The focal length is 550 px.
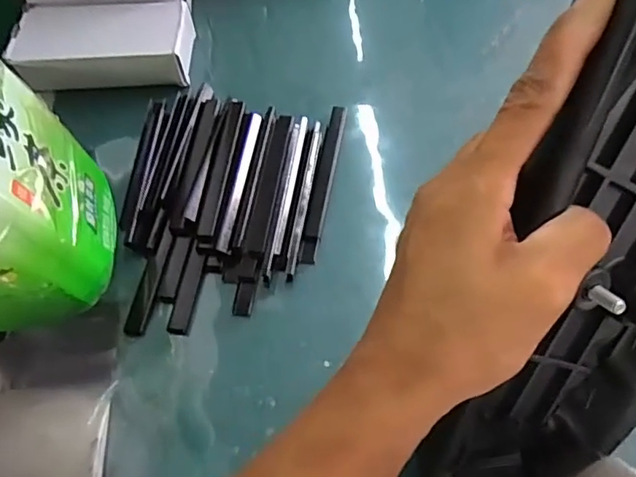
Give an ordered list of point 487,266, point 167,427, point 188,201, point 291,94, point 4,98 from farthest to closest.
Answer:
point 291,94 > point 188,201 > point 167,427 > point 4,98 > point 487,266

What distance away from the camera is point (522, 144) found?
18.0 centimetres

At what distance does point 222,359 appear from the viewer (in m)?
0.319

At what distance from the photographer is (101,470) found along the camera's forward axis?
287 millimetres

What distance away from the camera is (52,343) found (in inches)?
13.57

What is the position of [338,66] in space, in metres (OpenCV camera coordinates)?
(0.017, -0.142, 0.451)

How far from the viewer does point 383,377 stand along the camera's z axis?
0.595 feet

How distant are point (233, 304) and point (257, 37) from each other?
10.26 inches

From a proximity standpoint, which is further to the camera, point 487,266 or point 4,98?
point 4,98

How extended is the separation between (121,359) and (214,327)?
54mm

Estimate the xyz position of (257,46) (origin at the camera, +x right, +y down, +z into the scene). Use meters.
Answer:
(-0.052, -0.165, 0.474)

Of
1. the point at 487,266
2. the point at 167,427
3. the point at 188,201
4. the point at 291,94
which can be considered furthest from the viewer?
the point at 291,94

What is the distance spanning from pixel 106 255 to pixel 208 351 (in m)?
0.079

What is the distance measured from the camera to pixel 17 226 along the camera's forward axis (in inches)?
9.29

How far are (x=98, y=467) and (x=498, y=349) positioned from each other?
0.221 m

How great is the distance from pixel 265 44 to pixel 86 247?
27.1 centimetres

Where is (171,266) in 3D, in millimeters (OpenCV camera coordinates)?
(-90, 17, 340)

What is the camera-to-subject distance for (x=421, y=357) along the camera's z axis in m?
0.177

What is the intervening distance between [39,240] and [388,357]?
165mm

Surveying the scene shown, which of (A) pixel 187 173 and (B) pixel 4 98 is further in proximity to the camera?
(A) pixel 187 173

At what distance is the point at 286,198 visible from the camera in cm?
35.7

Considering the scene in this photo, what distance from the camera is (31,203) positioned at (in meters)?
0.244

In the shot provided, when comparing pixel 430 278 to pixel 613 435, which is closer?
pixel 430 278
